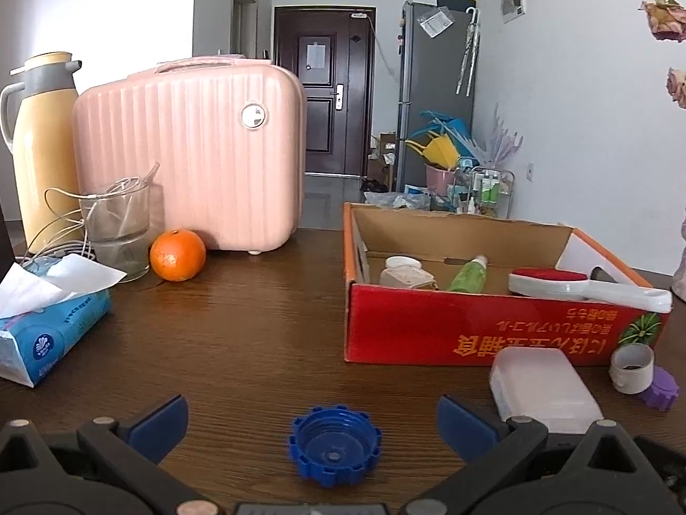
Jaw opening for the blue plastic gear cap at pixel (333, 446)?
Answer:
2.1 in.
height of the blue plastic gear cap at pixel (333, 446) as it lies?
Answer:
0.9 in.
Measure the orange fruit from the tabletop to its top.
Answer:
2.0 in.
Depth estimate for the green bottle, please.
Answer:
15.4 in.
